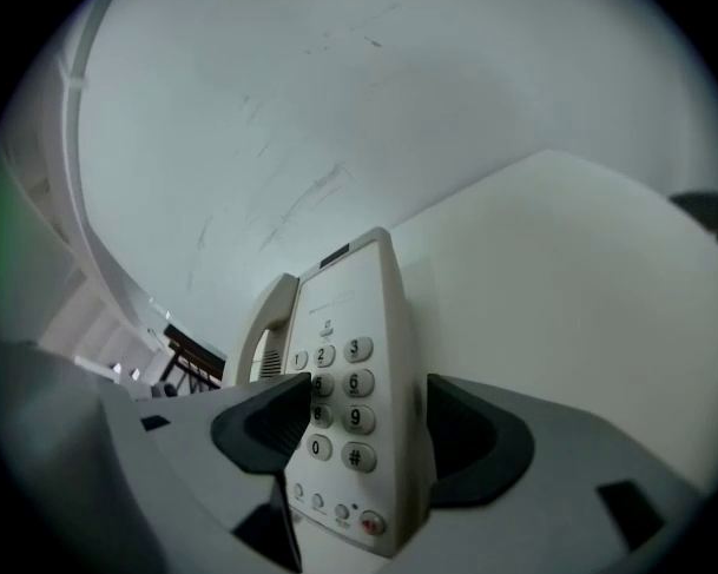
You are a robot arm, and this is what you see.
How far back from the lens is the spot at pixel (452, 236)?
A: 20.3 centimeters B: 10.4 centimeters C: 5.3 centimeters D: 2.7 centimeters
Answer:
A
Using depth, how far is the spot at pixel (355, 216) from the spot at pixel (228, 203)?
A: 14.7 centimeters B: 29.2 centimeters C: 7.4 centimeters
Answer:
B
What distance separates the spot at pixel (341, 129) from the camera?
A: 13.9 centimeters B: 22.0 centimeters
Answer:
B
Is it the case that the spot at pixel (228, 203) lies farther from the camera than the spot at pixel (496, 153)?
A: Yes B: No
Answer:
A
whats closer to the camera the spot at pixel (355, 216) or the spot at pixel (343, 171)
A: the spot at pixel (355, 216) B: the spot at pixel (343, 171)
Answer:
B
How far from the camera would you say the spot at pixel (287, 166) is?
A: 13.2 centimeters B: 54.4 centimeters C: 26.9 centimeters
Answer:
C
